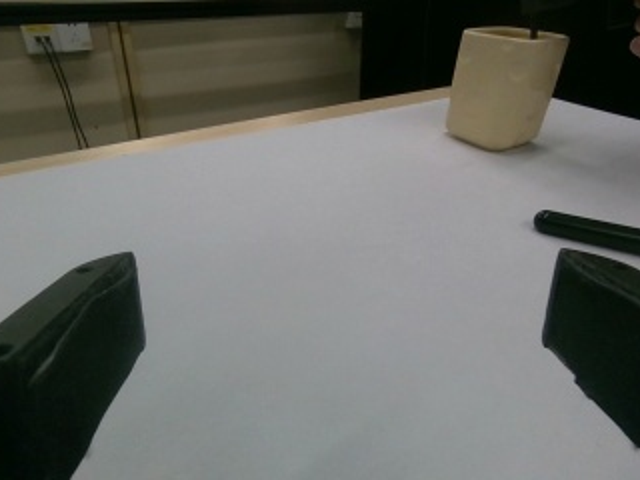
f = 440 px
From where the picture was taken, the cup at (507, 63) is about 40 cm away.
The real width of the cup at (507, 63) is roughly 10 cm.
